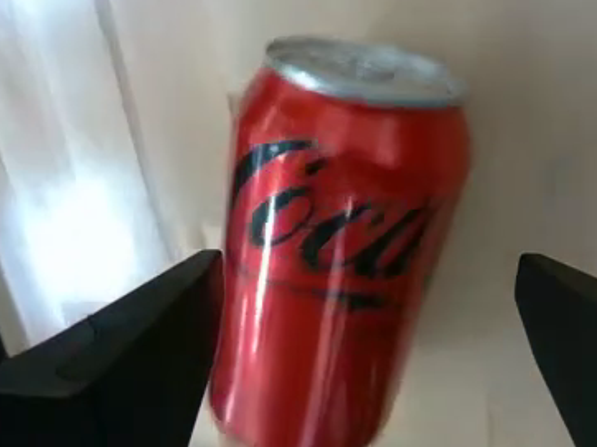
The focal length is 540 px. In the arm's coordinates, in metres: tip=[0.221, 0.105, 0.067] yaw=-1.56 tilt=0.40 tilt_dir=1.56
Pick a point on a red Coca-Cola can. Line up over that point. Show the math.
Red Coca-Cola can: pixel (335, 251)
Spot straight below the gripper: (383, 258)
Error right in the image ≈ -0.009 m
Error up in the image ≈ 0.003 m
Image right, in the arm's axes = (cos(yaw), sin(yaw)) = (cos(-1.56), sin(-1.56)) = (0.011, -1.000)
Image up, in the arm's axes = (-sin(yaw), cos(yaw)) = (1.000, 0.011)
Move = error right × image right + error up × image up = -0.009 × (0.011, -1.000) + 0.003 × (1.000, 0.011) = (0.003, 0.009) m
New position = tip + move = (0.221, 0.105) + (0.003, 0.009) = (0.224, 0.114) m
Length of the move = √(0.003² + 0.009²) = 0.009 m
Lined up to begin with (within 0.02 m)? 0.009 < 0.02, so yes
